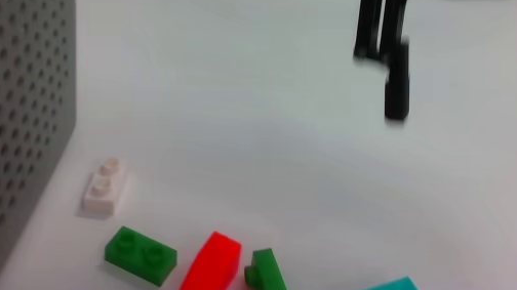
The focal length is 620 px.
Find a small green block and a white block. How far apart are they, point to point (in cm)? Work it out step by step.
Small green block: pixel (130, 251), depth: about 29.5 cm
White block: pixel (103, 193), depth: about 32.2 cm
Offset in the image plane: about 2.9 cm
Depth offset = 32.2 - 29.5 = 2.7 cm
Total distance = sqrt(offset in the image plane^2 + depth offset^2) = sqrt(2.9^2 + 2.7^2) = 4.0 cm
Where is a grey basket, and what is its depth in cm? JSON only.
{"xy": [0, 92], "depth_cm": 24.4}
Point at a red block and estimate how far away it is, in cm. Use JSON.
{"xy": [214, 267], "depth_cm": 28.4}
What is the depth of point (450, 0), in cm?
56.9
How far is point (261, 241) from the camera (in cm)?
32.0
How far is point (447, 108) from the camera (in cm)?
43.3
